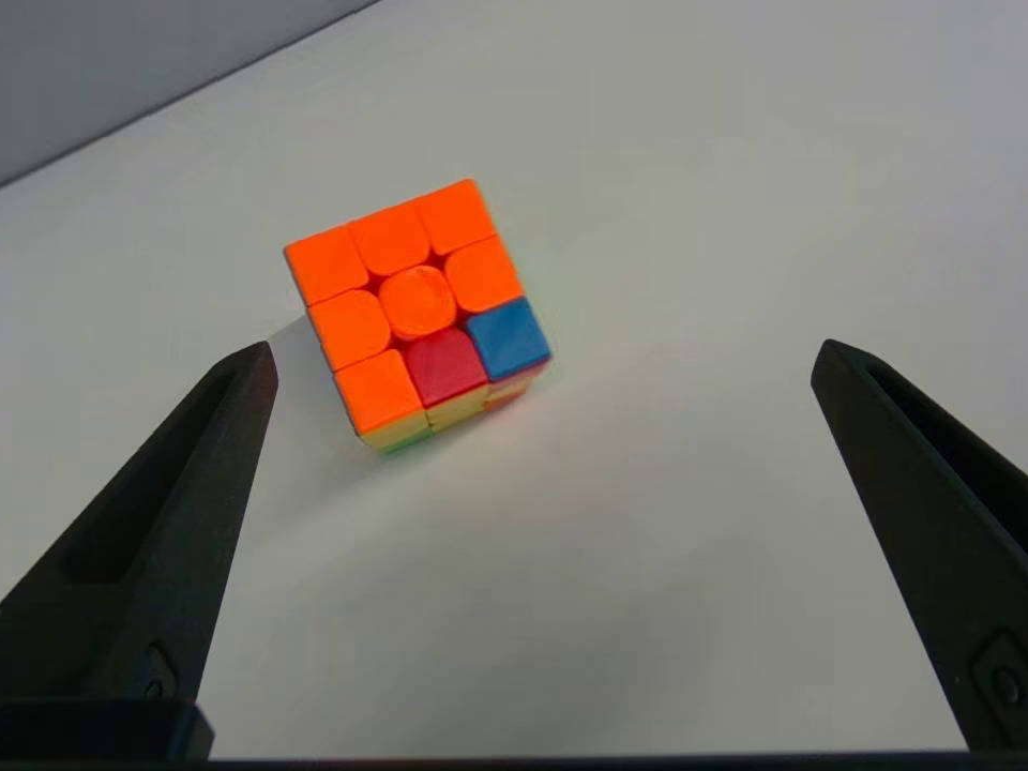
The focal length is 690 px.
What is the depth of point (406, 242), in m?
0.186
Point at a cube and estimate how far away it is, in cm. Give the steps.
Location: (408, 282)
Edge pixels: (326, 354), (517, 277)
Apparent size = sqrt((517 - 326)**2 + (354 - 277)**2) = 206 px
Real size ~ 5.5 cm
Distance from the camera = focal length * real size / apparent size = 690 * 5.5 / 206 = 18.4 cm
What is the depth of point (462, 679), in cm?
22.5
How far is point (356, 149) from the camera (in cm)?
25.7
